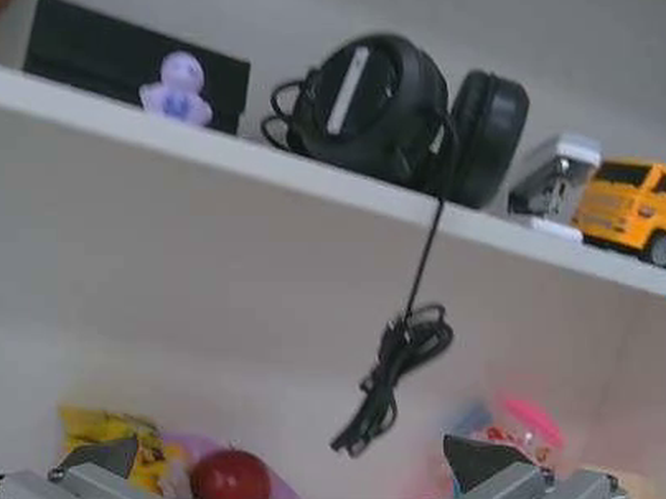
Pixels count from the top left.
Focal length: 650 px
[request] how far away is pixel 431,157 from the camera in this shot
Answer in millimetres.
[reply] about 443 millimetres
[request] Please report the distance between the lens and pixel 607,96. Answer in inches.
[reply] about 29.9 inches
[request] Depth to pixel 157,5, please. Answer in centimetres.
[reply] about 56.7 centimetres
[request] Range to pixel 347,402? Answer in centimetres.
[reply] about 70.9 centimetres
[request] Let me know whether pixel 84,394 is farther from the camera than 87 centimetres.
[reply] no
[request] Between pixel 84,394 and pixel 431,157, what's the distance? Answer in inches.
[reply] about 15.7 inches
